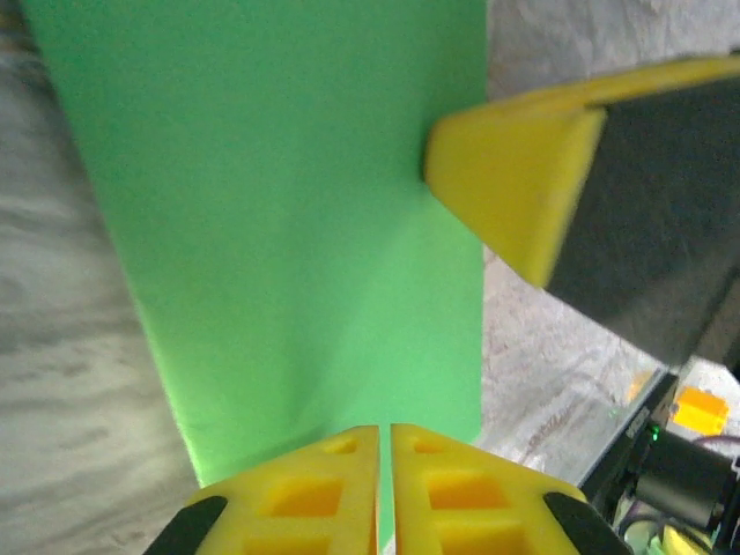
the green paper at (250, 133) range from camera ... 7.7 cm
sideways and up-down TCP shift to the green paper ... left by 2.3 cm / up by 6.1 cm
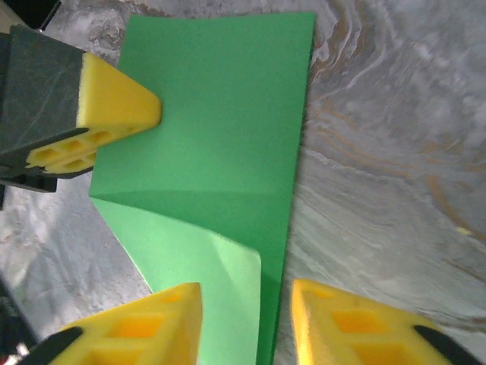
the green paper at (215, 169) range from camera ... 14.7 cm
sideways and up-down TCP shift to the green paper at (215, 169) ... left by 1.5 cm / up by 1.5 cm
